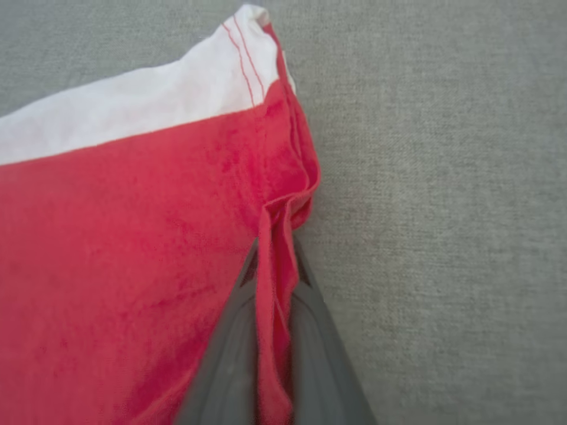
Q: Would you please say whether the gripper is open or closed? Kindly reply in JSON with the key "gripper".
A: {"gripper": "closed"}
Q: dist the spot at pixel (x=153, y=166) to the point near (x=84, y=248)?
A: 3.8 cm
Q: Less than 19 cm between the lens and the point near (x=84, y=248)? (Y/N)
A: Y
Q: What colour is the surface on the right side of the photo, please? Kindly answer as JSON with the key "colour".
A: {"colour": "grey"}
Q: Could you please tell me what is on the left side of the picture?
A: It is a piece of fabric with a stitched edge, possibly a garment.
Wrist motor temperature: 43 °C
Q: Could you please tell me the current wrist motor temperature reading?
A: The wrist motor temperature reading is 43 °C.
